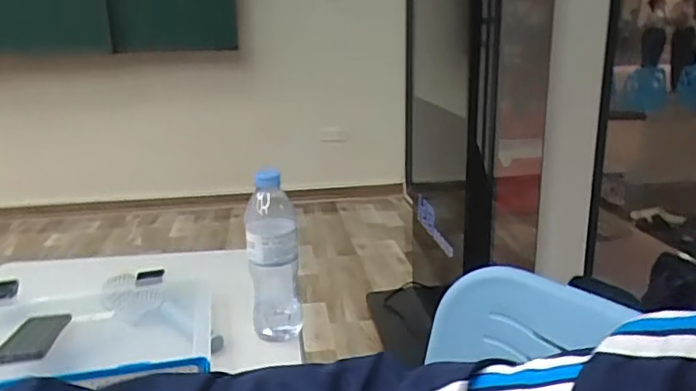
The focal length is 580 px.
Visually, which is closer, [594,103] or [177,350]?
[177,350]

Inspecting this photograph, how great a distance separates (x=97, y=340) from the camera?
729mm

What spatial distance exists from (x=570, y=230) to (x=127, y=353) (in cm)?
114.3

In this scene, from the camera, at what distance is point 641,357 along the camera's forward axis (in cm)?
25.4

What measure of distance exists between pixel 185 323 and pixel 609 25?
3.814 feet

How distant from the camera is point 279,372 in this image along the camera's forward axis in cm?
36.8

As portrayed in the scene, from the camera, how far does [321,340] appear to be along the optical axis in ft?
6.106

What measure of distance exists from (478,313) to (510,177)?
212.2 centimetres

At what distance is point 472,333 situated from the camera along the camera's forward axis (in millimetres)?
774

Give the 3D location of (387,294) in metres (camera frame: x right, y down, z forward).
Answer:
(0.143, 0.355, 2.063)

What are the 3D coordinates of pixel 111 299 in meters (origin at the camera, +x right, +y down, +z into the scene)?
(-0.326, 0.144, 0.796)

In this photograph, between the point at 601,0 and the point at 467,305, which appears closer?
the point at 467,305

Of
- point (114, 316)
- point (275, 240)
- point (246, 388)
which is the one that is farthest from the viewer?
point (114, 316)

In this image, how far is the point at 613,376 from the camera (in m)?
0.261

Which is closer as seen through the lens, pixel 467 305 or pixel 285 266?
pixel 285 266

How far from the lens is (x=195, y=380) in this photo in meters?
0.360

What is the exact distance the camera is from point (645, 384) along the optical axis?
9.87 inches

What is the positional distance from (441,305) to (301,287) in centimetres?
165.5

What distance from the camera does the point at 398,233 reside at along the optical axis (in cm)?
271.6

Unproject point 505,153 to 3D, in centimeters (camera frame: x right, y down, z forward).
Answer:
(71.8, -19.4, 264.3)

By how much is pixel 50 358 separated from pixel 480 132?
1237 millimetres

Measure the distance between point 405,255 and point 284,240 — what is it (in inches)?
72.36

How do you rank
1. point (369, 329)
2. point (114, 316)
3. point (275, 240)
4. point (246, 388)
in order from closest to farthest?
point (246, 388), point (275, 240), point (114, 316), point (369, 329)
